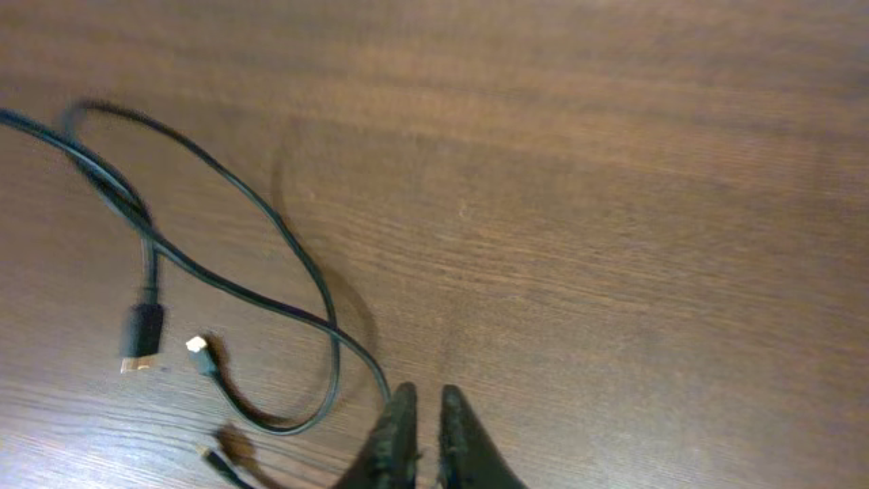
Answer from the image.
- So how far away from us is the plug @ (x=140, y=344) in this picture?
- It's about 33.4 centimetres away.
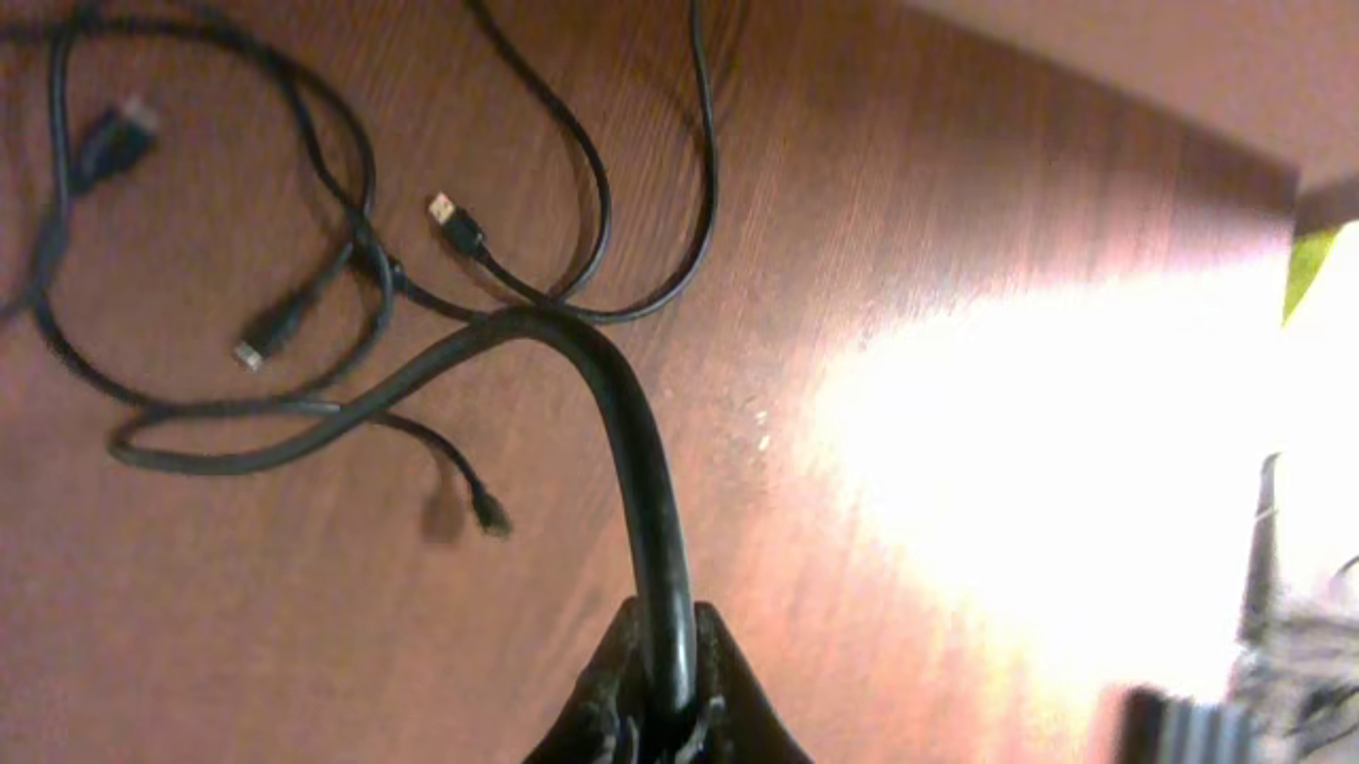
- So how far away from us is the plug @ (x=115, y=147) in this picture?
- It's about 32.6 centimetres away.
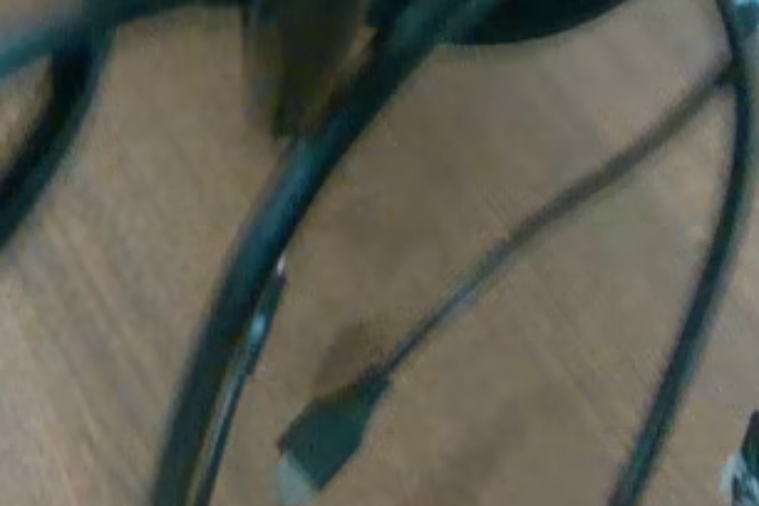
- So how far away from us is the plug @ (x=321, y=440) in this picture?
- It's about 30.3 centimetres away.
